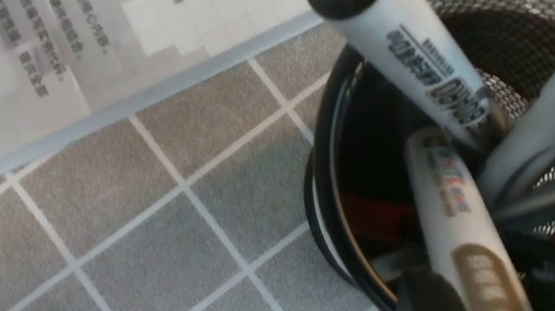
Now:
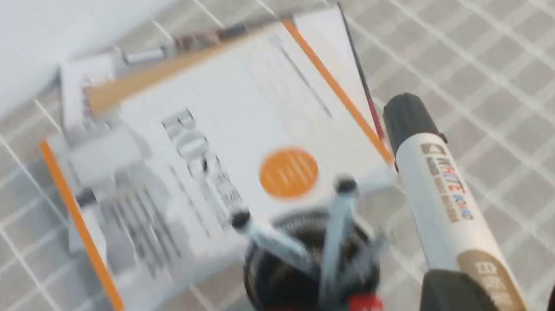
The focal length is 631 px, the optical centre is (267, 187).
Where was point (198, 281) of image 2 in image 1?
[149, 109]
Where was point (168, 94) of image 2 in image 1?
out of view
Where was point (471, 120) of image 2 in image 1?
out of view
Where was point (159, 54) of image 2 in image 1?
out of view
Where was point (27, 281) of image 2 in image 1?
out of view
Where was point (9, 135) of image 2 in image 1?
out of view
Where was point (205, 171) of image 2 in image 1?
out of view
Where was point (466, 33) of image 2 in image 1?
out of view
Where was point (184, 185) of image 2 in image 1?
out of view
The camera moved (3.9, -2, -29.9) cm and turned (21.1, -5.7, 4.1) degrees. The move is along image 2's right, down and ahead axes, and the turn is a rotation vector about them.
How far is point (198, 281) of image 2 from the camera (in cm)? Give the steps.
In image 1: (149, 109)
Lens distortion: small
With the camera's turn undone = (149, 109) rotated by (-21.1, 5.7, -4.1) degrees = (215, 351)
Shift in y = 351 − 281 = 70 px
Pixels from centre = 351 − 187 = 164 px
Depth = (focal length × move down − pixels from centre × move ahead) ÷ shift = (631 × (-2) − 164 × (-29.9)) ÷ 70 = (-1262 − (-4903.6)) ÷ 70 = 3641.6 ÷ 70 = 52.0 cm
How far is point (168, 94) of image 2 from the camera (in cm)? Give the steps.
In image 1: out of view, so can't triangulate
Depth by eye ≈ 58.2 cm
